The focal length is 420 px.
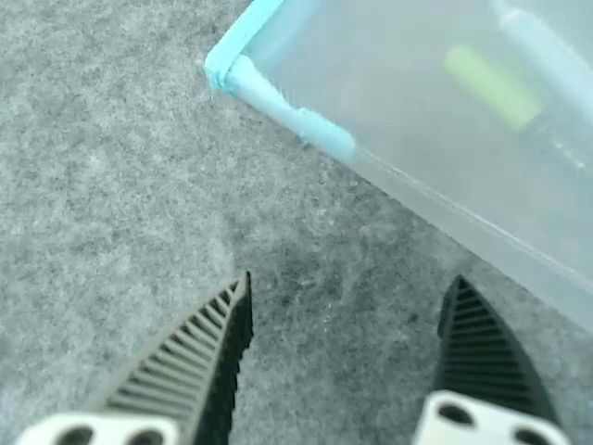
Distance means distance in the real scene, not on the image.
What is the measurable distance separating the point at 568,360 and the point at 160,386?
5.04 inches

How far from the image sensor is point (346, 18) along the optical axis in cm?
17.8

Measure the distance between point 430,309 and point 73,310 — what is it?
128mm

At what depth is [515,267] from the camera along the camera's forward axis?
146mm

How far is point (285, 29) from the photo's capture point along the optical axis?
179 mm

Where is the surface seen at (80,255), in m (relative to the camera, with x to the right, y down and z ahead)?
(-0.081, 0.012, 0.159)

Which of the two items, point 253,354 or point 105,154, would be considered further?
point 105,154

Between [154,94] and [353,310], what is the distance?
118 mm

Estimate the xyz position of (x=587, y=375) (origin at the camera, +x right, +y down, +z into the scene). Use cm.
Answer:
(9.5, 4.9, 13.5)

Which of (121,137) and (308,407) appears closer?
(308,407)

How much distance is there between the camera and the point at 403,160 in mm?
159

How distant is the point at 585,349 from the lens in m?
0.137

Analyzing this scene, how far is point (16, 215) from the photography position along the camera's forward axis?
0.164m

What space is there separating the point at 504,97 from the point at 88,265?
0.564 ft

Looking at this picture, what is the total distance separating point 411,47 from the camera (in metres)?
0.173

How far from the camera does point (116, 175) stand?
0.166 m

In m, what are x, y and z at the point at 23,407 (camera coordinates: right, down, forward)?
(-0.095, 0.065, 0.146)

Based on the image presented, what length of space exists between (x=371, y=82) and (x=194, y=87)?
0.073 m

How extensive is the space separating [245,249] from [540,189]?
11.0cm

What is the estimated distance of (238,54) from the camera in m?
0.175
